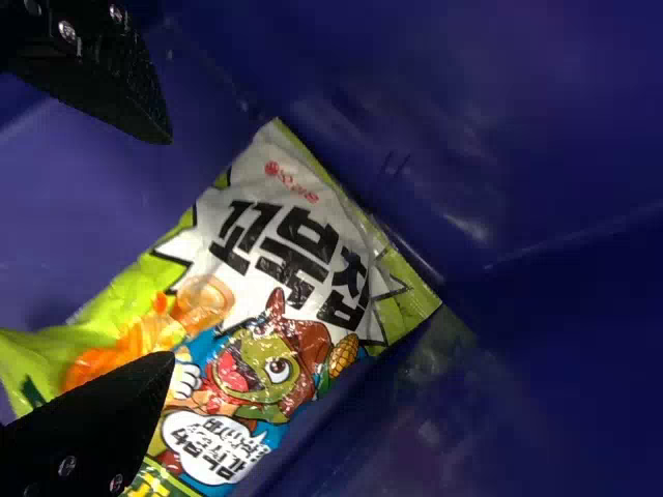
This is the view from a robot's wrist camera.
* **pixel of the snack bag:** (280, 269)
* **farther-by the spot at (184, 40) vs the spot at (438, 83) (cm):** 13
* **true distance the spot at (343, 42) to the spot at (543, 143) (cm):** 11
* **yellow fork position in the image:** not in frame
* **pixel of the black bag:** not in frame
